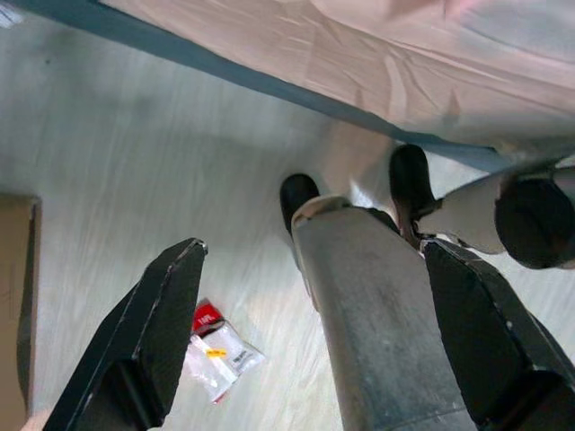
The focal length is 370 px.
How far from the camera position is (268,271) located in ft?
2.19

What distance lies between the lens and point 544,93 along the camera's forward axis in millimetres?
260

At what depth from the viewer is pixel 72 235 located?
62.3cm

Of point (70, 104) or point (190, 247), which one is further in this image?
point (70, 104)

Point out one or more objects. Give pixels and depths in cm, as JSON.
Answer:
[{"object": "light wooden floor", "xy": [109, 171], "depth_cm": 60.6}]

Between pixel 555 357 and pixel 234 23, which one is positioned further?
pixel 234 23

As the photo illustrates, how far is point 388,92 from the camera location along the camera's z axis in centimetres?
35.0

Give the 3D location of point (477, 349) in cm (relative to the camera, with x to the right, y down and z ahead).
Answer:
(4.1, 3.0, 8.1)

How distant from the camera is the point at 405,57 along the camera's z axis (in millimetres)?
273

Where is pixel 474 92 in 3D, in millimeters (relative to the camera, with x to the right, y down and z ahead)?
(146, -98, 290)

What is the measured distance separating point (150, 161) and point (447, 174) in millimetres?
525

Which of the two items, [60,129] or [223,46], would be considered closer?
[223,46]

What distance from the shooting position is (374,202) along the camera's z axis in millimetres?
666

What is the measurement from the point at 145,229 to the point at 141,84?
0.784 ft

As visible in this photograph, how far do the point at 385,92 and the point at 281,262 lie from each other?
1.284ft

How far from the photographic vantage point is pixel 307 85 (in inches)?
16.07

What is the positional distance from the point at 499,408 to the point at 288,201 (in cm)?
54.2

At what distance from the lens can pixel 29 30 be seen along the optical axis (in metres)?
0.55
